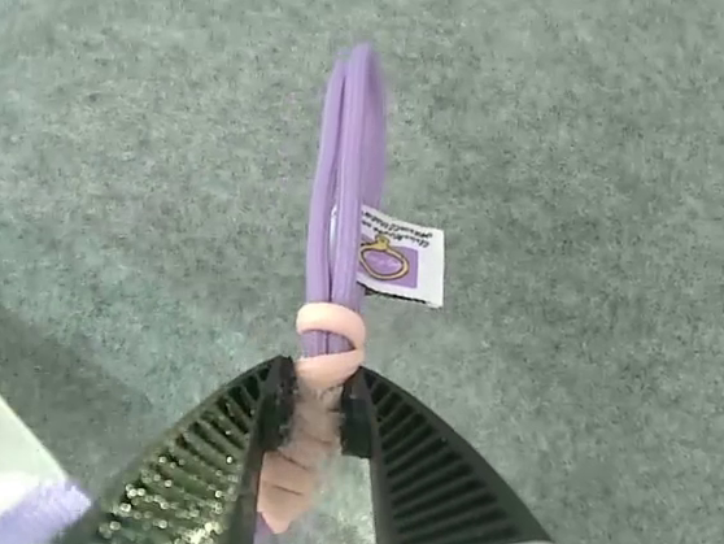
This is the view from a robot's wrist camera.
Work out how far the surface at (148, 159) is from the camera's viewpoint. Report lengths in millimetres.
About 260 millimetres from the camera.
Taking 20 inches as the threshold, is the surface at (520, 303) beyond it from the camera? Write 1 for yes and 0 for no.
0
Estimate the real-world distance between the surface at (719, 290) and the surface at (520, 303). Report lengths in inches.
Somewhere around 3.8 inches.
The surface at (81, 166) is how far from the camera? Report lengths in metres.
Roughly 0.258 metres.
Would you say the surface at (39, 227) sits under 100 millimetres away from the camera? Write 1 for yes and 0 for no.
0
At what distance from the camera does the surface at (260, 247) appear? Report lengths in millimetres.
Roughly 261 millimetres from the viewpoint.
